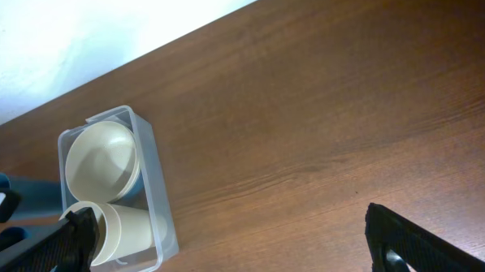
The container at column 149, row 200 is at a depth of 0.469 m.
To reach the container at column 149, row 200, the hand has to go left.
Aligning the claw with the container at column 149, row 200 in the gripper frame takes 0.135 m to the left and 0.246 m down.
